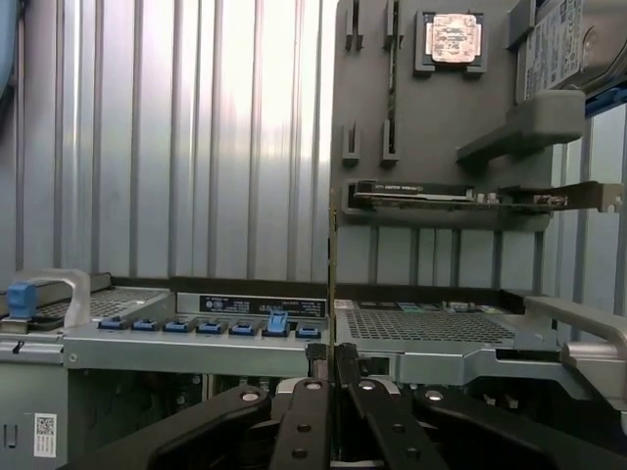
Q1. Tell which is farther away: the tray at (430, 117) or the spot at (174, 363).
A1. The tray at (430, 117)

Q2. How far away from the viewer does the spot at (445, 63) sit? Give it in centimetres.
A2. 34.9cm

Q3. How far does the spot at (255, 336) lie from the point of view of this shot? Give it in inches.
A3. 9.1in

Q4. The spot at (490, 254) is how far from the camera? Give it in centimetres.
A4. 37.2cm

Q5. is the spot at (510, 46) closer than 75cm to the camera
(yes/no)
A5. Yes

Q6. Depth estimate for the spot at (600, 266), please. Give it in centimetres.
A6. 37.0cm

